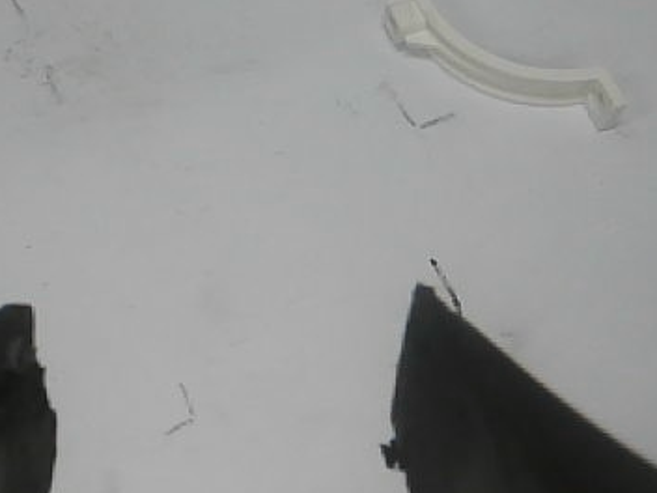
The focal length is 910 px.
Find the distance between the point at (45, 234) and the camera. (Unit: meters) 0.369 meters
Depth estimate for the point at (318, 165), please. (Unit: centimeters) 39.1 centimeters
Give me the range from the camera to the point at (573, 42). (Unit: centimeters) 42.3 centimeters
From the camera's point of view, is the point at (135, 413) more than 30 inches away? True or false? false
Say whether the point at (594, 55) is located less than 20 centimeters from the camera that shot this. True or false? false
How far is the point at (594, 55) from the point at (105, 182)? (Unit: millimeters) 225 millimeters
